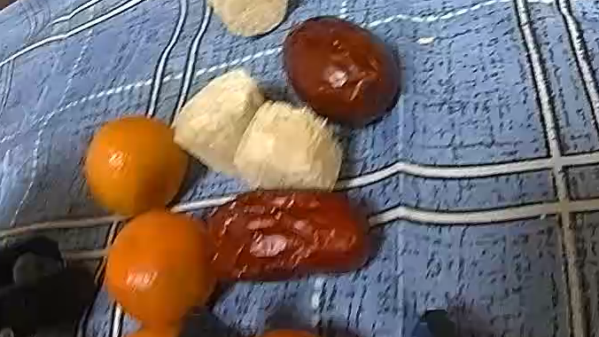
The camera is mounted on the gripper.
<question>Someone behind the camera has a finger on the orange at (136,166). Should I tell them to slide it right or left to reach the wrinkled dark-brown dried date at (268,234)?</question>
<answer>right</answer>
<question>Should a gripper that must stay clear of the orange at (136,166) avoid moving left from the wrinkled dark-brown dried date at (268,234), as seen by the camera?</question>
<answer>yes</answer>
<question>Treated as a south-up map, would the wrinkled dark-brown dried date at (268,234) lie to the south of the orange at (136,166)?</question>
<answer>no</answer>
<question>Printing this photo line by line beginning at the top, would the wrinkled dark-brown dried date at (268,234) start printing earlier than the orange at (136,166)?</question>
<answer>no</answer>
